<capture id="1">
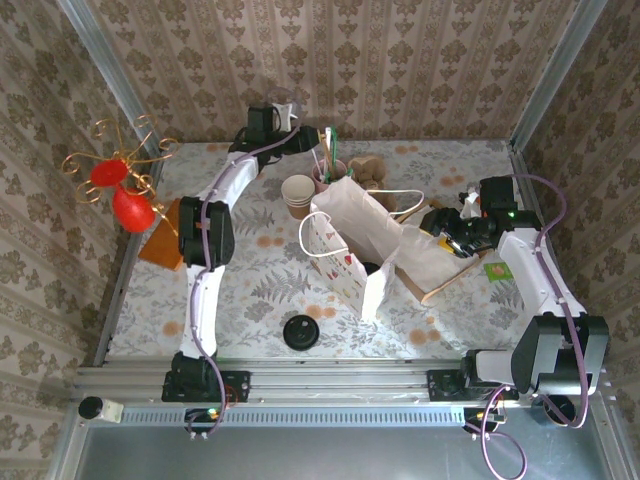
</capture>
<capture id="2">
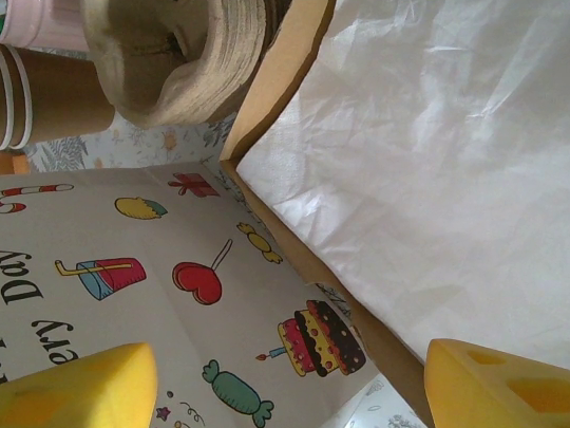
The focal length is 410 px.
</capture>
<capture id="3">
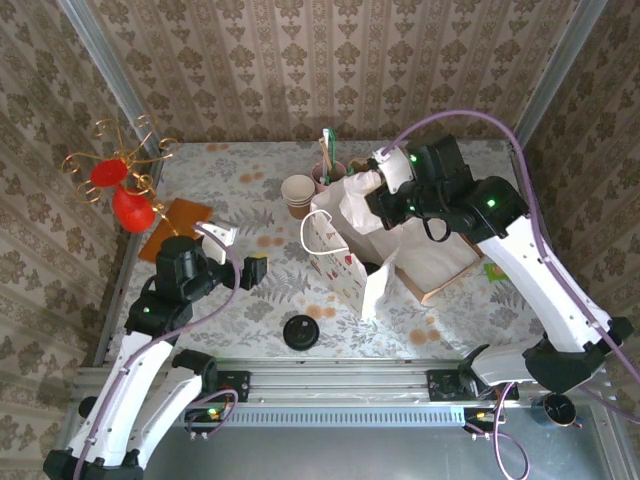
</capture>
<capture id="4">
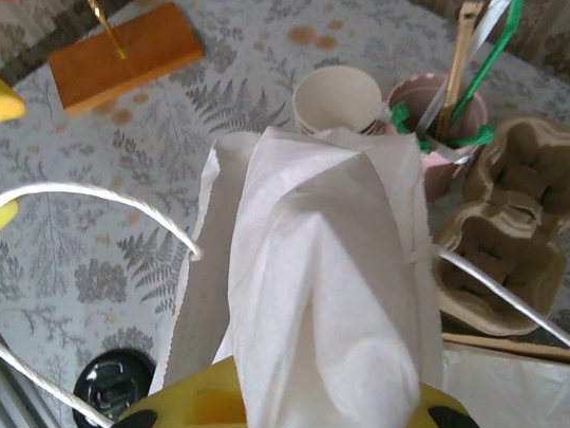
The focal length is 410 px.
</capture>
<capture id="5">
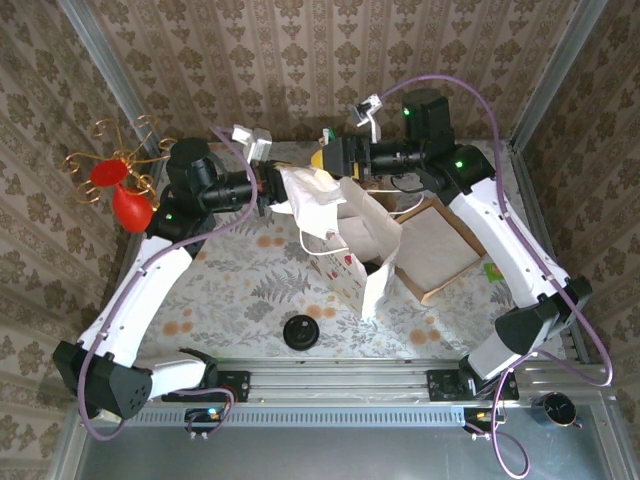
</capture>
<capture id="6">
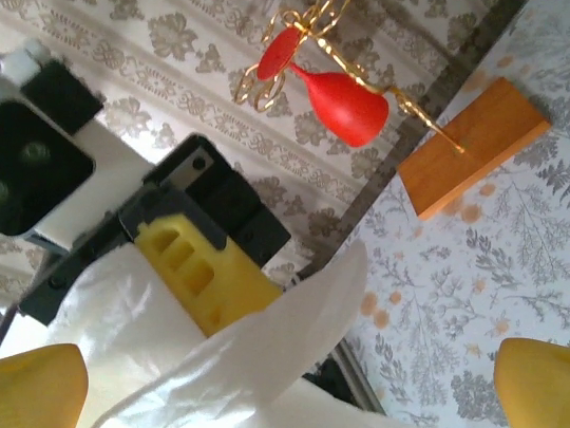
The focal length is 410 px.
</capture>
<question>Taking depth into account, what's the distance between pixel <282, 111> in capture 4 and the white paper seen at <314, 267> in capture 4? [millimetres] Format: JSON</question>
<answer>{"result_mm": 514}</answer>
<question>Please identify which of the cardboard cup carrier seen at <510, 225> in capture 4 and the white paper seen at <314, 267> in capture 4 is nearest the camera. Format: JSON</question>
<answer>{"result": "white paper"}</answer>
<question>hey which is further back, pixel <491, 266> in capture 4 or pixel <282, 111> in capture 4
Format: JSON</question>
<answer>{"result": "pixel <282, 111> in capture 4"}</answer>
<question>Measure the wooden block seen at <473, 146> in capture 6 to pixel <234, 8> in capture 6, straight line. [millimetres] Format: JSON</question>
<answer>{"result_mm": 403}</answer>
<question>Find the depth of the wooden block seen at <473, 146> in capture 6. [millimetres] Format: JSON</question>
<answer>{"result_mm": 593}</answer>
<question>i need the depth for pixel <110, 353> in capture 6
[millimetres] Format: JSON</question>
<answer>{"result_mm": 123}</answer>
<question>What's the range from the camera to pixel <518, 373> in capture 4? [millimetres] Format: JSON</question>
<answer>{"result_mm": 372}</answer>
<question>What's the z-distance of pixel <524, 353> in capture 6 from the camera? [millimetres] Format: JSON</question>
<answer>{"result_mm": 85}</answer>
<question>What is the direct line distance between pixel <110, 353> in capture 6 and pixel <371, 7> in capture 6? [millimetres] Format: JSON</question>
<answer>{"result_mm": 674}</answer>
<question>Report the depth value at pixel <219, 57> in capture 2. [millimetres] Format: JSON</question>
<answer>{"result_mm": 189}</answer>
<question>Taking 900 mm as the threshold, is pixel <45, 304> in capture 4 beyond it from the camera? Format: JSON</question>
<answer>{"result": false}</answer>
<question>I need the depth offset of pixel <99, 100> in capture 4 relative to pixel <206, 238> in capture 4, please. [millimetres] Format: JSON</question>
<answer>{"result_mm": 383}</answer>
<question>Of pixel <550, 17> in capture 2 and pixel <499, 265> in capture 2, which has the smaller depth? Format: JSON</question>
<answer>{"result": "pixel <550, 17> in capture 2"}</answer>
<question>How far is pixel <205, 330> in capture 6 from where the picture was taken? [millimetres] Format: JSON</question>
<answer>{"result_mm": 121}</answer>
